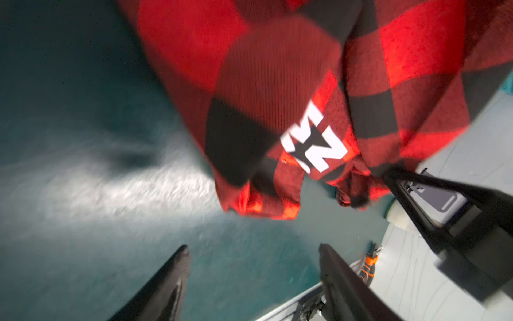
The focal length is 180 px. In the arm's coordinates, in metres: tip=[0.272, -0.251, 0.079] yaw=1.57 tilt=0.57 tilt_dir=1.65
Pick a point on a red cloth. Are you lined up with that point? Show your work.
Red cloth: at (391, 71)
Spot straight below the gripper: (206, 192)
Offset right in the picture ≈ 0.111 m
Offset up in the picture ≈ 0.084 m
Picture right, in the arm's axes = (cos(yaw), sin(yaw)) = (cos(1.57), sin(1.57)) = (0.001, 1.000)
Picture up, in the arm's axes = (-sin(yaw), cos(yaw)) = (-1.000, 0.001)
Move = offset right × picture right + offset up × picture up = 0.111 × (0.001, 1.000) + 0.084 × (-1.000, 0.001) = (-0.084, 0.111) m
Target = tip + move = (0.272, -0.251) + (-0.084, 0.111) = (0.188, -0.140) m
Distance to move = √((-0.084)² + 0.111²) = 0.139 m
Lined up (within 0.02 m)? 0.139 ≥ 0.02, so no
